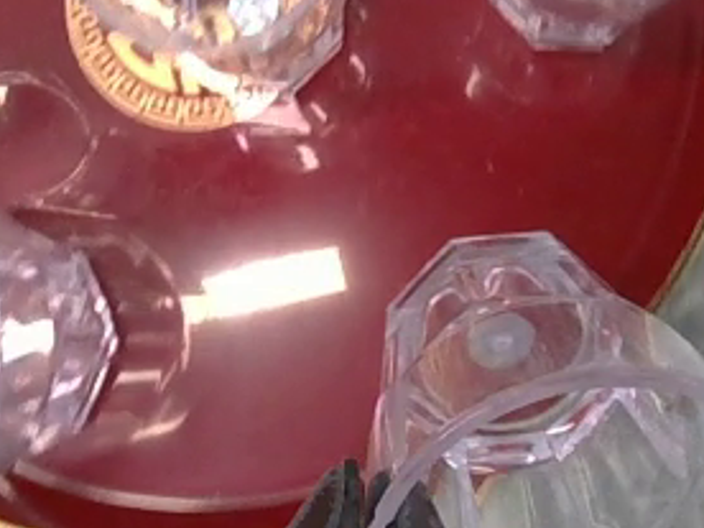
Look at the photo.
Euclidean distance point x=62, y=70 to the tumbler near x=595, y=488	19.6 cm
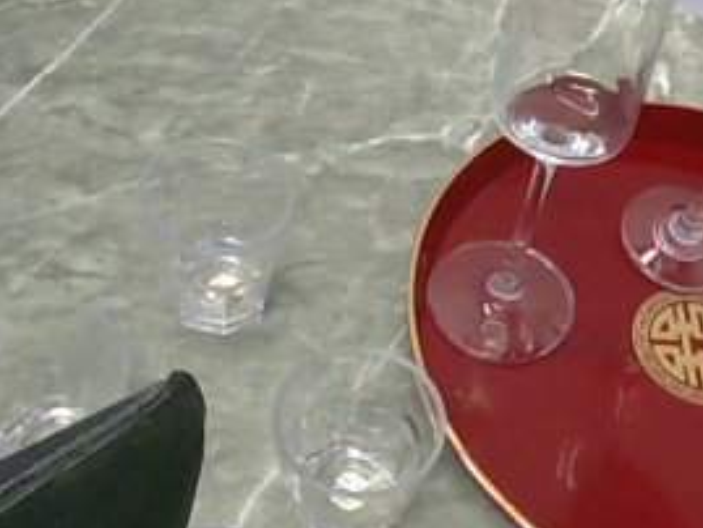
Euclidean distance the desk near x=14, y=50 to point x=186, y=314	19.6 cm
